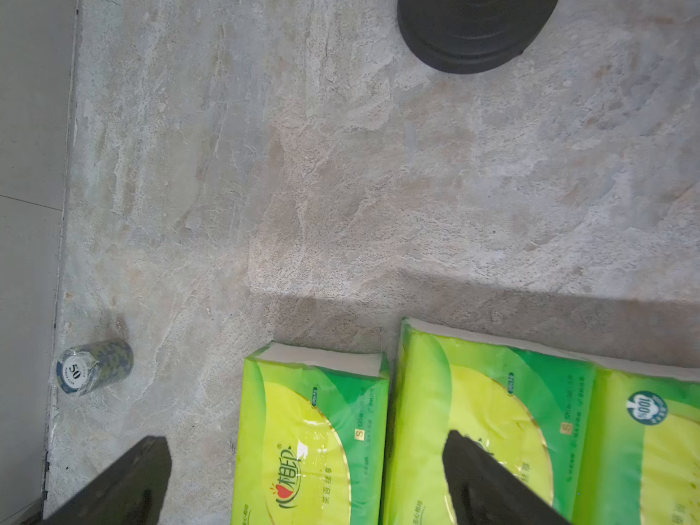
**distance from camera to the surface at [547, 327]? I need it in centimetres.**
23.8 cm

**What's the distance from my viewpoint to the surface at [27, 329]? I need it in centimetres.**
27.8 cm

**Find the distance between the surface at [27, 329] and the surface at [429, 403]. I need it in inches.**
16.2 in

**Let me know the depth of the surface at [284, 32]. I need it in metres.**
0.264 m

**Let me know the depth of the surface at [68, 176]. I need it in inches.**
10.6 in

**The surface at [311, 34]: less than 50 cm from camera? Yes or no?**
Yes

